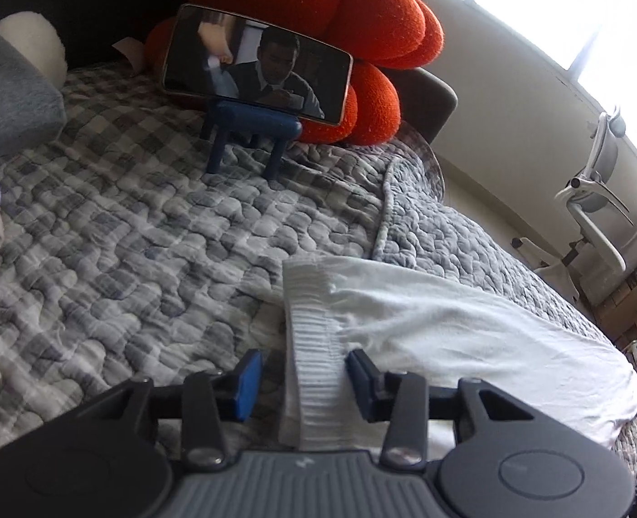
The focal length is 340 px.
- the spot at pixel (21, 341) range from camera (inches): 4.4
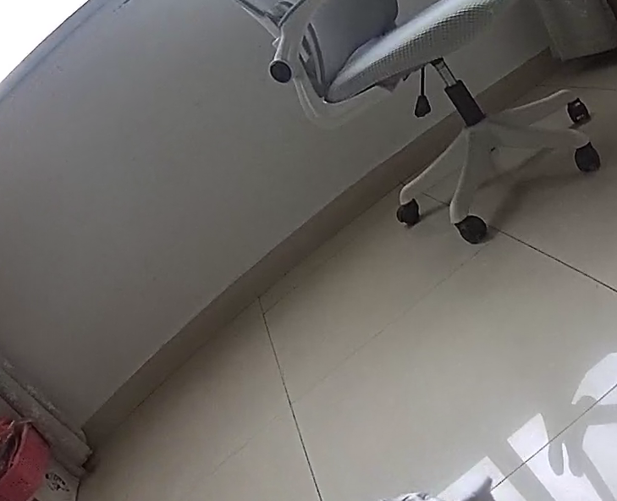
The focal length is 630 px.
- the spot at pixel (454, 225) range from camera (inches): 58.1
